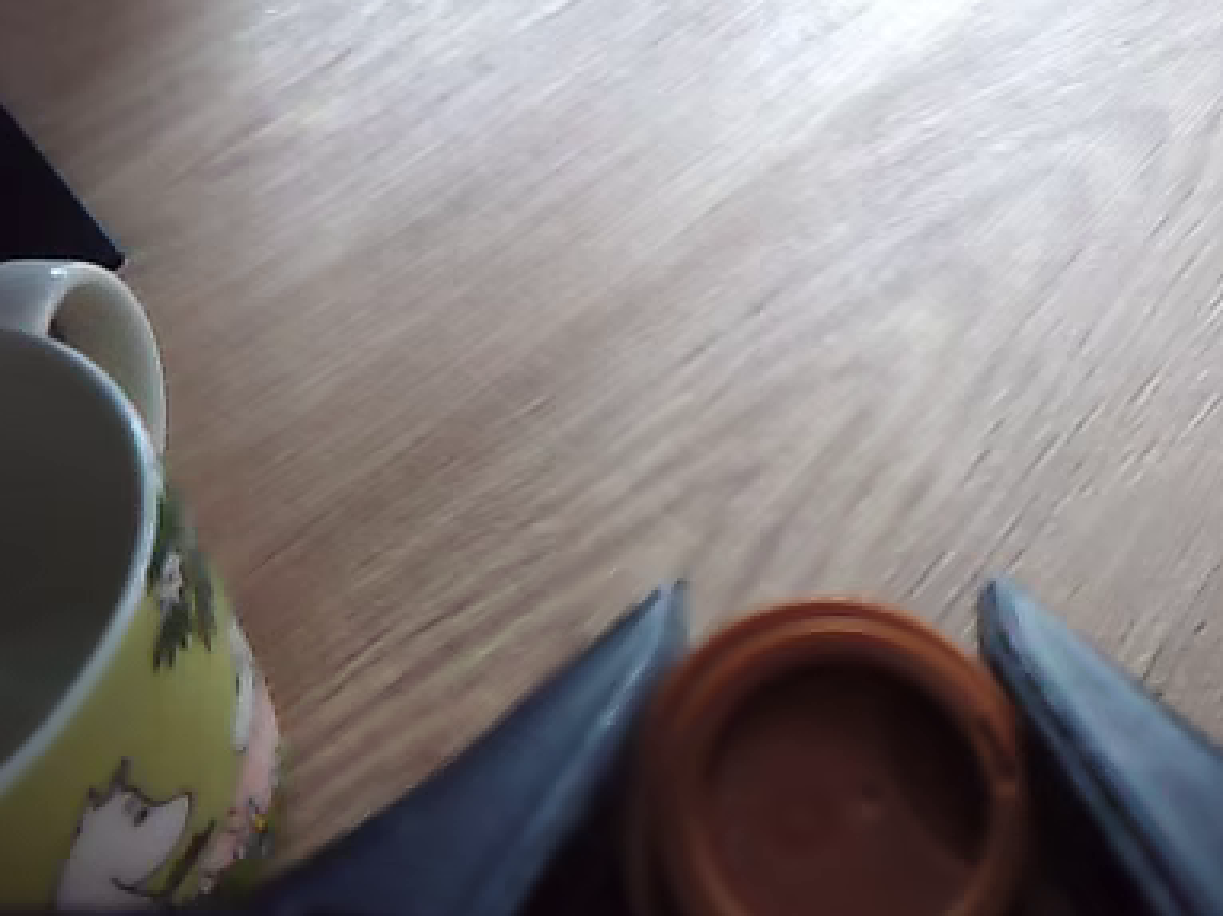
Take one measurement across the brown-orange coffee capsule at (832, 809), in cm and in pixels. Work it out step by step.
Physical span ≈ 2.4 cm
Edges: (640, 809), (1023, 809)
Span in pixels = 1023 - 640 = 383 px
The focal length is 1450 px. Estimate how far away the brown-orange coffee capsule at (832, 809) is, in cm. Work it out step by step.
Depth = focal length × physical span / span in pixels = 1450 × 2.4 / 383 = 9.1 cm
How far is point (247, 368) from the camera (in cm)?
29.1
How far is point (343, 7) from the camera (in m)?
0.365
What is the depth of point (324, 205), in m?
0.320
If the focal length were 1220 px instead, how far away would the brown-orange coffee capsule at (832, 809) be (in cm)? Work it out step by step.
Depth = focal length × physical span / span in pixels = 1220 × 2.4 / 383 = 7.6 cm
